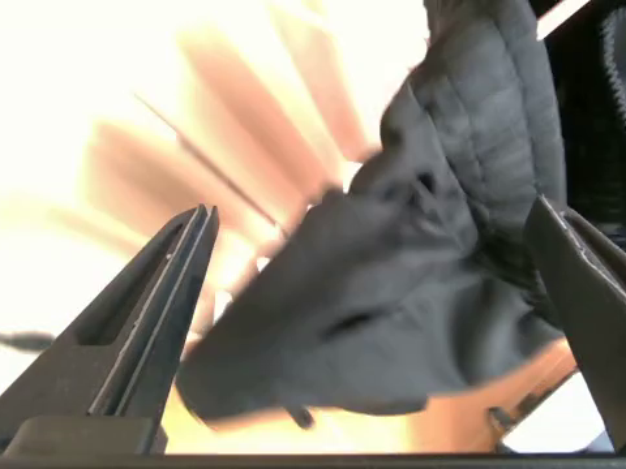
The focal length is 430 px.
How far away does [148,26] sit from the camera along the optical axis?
1.968 ft

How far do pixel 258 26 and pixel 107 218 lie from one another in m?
0.455

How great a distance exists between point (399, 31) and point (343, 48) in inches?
6.90

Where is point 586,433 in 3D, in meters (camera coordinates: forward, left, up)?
(0.819, -0.553, -0.404)

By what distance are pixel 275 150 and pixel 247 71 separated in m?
0.248

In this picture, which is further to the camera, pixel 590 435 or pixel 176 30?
pixel 590 435

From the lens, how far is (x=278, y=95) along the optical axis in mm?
876

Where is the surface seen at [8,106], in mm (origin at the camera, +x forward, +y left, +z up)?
(559, 384, 163)

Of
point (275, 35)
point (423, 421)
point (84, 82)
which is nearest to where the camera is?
point (84, 82)

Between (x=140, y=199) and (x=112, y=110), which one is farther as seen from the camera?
(x=140, y=199)

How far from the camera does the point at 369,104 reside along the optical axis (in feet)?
3.537

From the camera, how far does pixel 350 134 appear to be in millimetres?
1146

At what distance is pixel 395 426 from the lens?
115.6 centimetres

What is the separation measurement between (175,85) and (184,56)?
0.167 feet

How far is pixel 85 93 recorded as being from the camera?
60.9cm

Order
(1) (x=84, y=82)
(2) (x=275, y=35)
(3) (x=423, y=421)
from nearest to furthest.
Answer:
1. (1) (x=84, y=82)
2. (2) (x=275, y=35)
3. (3) (x=423, y=421)

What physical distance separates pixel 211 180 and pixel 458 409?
87.1cm

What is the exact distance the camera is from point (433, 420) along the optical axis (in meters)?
1.133

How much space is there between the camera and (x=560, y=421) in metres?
0.841

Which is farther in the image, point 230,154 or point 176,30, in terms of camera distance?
point 230,154

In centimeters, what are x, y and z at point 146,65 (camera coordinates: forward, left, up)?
(64.4, 24.5, 25.0)

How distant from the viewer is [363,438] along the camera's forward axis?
1.170 metres

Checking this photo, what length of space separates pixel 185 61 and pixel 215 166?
0.856ft
